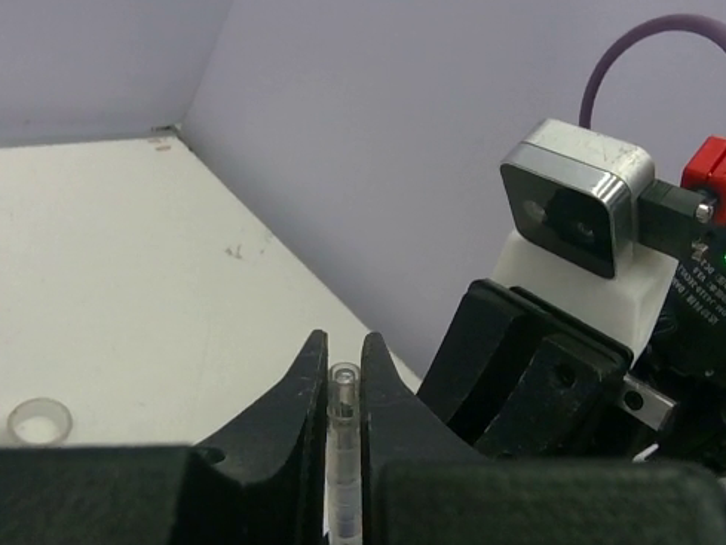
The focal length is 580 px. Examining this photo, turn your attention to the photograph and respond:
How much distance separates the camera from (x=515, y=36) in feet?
2.27

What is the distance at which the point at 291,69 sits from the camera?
2.844 feet

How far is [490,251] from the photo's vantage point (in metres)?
0.77

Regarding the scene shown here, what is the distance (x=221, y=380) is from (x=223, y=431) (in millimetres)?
571

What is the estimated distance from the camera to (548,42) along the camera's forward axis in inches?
26.58

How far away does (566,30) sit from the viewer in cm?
66.3

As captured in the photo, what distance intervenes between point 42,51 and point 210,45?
265 millimetres

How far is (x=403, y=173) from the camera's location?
0.81m

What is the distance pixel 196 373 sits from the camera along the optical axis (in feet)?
2.06

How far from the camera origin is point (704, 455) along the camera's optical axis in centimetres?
27.2

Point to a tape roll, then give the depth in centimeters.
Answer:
(40, 421), 50.3 centimeters

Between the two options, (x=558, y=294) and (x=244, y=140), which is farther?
(x=244, y=140)

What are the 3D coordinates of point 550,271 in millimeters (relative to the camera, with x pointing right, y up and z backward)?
(62, 0, -192)

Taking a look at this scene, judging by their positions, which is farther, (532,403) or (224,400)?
(224,400)

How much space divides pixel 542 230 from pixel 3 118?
0.79m

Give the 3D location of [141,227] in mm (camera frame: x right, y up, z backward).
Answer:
(-285, 57, -751)

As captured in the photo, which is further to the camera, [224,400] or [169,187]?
[169,187]

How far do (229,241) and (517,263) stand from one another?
2.203ft
